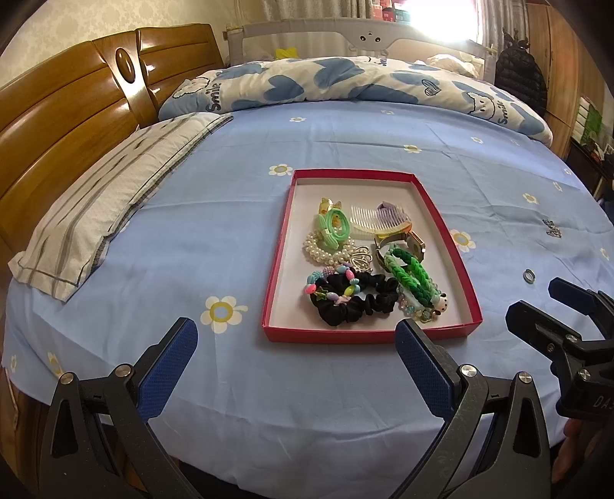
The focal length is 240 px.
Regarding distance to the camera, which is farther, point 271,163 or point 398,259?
point 271,163

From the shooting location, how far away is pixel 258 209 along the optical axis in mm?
359

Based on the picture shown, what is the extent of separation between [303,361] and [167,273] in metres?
0.21

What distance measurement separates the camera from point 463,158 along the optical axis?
1.466 ft

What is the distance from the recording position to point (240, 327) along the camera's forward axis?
221mm

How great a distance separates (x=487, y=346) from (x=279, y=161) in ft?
1.55

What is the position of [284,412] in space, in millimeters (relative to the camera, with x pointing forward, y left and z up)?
(163, 9, -131)

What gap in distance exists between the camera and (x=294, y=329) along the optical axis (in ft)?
0.62

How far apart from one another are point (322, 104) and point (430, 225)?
67.0 centimetres

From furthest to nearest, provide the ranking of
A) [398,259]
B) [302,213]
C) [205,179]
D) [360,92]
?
[360,92] > [205,179] > [302,213] > [398,259]

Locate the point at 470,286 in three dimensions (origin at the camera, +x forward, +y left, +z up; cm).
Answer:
(20.0, -18.5, -3.6)

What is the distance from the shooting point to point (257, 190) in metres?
0.40

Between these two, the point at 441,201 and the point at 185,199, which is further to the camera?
the point at 185,199

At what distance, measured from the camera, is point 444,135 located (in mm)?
543

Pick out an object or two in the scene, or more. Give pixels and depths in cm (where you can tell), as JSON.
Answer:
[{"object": "glaring window", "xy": [441, 19]}, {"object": "wooden headboard", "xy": [73, 114]}, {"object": "blue flowered bedsheet", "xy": [345, 127], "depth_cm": 57.7}]

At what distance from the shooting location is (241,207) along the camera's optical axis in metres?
0.37

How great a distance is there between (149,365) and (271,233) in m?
0.26

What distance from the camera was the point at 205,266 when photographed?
28.3cm
